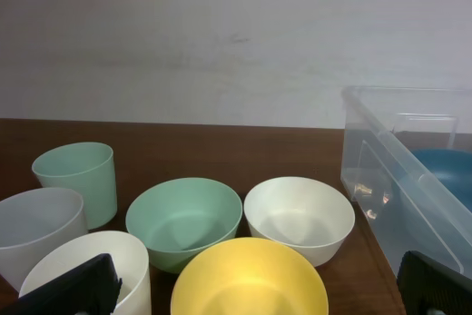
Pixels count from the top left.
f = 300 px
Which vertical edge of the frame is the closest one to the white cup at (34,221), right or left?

left

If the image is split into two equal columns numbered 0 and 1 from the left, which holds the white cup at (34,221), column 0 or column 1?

column 0

